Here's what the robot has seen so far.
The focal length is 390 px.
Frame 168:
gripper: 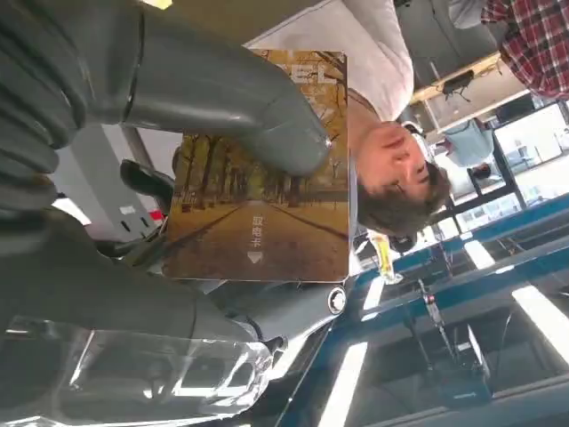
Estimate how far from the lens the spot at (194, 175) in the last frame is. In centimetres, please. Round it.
Approx. 13cm

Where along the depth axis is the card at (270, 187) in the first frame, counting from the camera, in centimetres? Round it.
Approx. 12cm

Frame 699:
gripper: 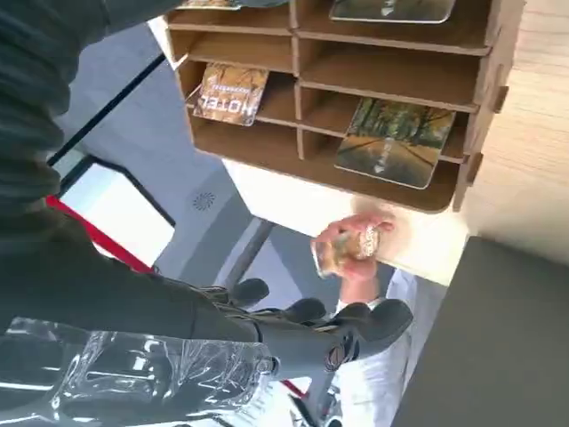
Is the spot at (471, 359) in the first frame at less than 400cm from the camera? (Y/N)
Y

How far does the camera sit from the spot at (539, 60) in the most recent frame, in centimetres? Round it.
Approx. 24cm

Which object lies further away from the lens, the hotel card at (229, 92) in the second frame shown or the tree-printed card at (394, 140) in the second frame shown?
The hotel card

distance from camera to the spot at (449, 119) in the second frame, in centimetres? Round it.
Approx. 19cm

